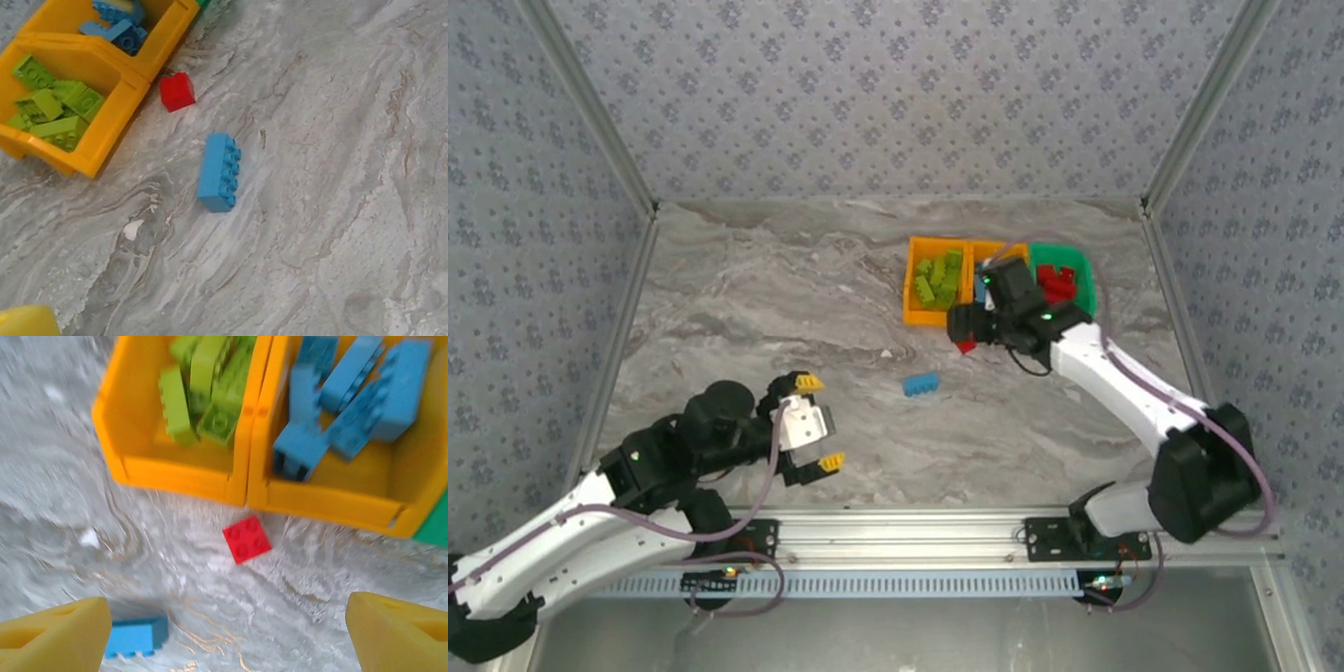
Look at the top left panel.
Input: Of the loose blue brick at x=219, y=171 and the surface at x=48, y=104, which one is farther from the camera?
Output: The surface at x=48, y=104.
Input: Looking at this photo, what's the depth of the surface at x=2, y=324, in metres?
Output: 0.082 m.
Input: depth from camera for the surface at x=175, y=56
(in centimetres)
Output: 50.3 cm.
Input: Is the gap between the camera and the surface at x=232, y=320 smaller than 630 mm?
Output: Yes.
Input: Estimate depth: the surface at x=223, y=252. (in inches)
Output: 13.5 in.
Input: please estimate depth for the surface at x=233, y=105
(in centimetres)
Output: 42.6 cm.
